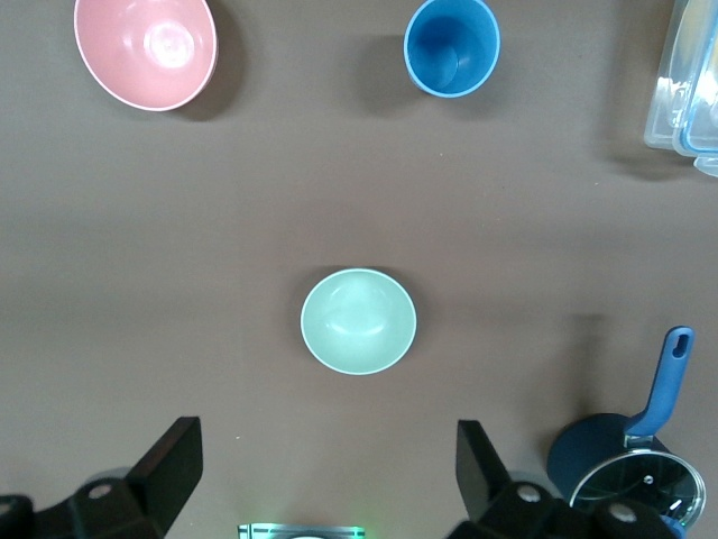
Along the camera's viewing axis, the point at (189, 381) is 60 centimeters out.
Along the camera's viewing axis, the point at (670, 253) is 54 centimeters out.
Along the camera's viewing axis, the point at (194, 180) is 52 centimeters out.
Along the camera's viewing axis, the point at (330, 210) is 53 centimeters out.
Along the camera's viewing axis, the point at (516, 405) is 61 centimeters out.
